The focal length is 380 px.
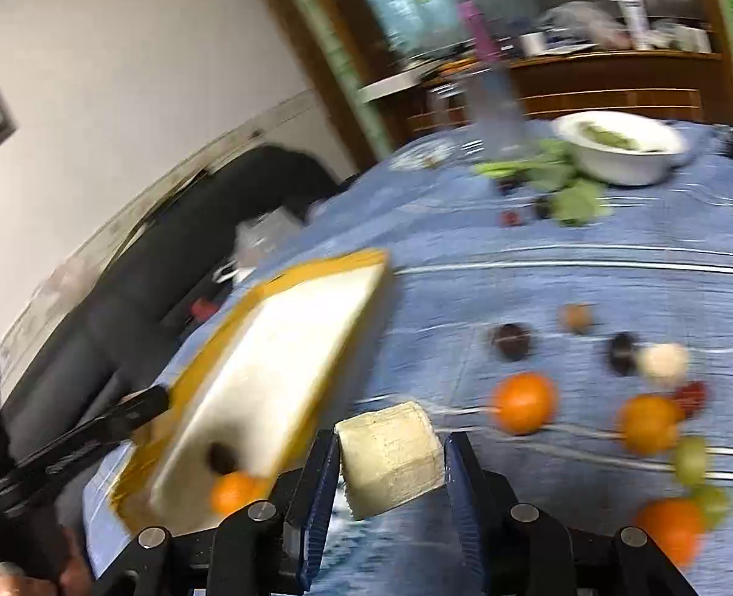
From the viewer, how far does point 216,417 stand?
321 millimetres

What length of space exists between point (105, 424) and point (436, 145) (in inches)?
25.92

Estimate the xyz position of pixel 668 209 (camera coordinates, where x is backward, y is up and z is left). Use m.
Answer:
(-0.265, 0.097, -0.287)

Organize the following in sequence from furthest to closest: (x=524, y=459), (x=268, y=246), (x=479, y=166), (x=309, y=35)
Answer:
(x=309, y=35), (x=268, y=246), (x=479, y=166), (x=524, y=459)

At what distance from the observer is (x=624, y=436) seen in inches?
5.58

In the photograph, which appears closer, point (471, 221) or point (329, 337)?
point (329, 337)

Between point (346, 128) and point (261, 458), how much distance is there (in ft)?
5.107

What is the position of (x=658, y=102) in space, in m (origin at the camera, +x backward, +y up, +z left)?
(-0.682, 0.575, -0.776)

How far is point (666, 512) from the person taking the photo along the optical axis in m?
0.093

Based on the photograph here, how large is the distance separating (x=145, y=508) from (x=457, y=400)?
0.288 metres

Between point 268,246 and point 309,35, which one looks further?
point 309,35

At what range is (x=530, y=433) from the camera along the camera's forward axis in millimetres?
184

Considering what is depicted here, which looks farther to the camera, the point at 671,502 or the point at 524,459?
the point at 524,459

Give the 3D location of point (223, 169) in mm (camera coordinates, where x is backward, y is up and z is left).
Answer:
(-1275, 490, 534)

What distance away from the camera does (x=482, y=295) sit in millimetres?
291

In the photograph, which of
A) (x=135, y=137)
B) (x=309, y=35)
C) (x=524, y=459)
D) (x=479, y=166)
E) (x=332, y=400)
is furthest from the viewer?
(x=309, y=35)

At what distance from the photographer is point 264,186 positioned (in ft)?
4.208

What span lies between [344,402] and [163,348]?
3.017ft

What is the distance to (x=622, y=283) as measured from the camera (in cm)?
23.1

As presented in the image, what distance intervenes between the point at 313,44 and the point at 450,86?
125.2 cm

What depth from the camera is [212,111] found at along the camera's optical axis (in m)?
1.316

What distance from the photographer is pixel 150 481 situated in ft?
0.891

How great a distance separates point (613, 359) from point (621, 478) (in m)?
0.072
